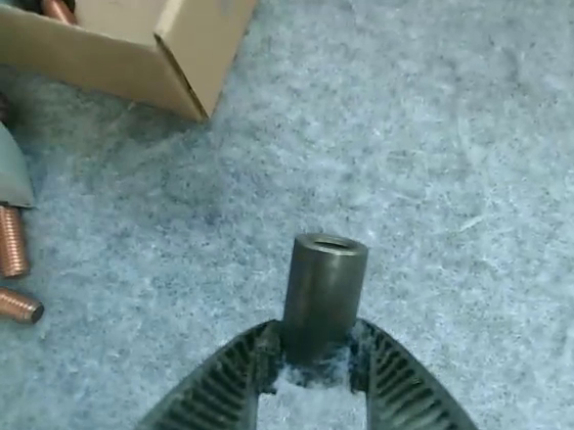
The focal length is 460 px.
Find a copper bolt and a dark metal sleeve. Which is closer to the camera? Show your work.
Copper bolt: at (14, 265), depth ≈ 17.0 cm
Dark metal sleeve: at (328, 265), depth ≈ 10.1 cm
Compare the depths: 10.1 < 17.0
Closer to the camera: dark metal sleeve
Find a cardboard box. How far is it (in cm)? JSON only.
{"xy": [162, 53], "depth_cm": 14.4}
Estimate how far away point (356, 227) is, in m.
0.180
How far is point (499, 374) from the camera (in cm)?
17.0
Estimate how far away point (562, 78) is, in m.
0.194
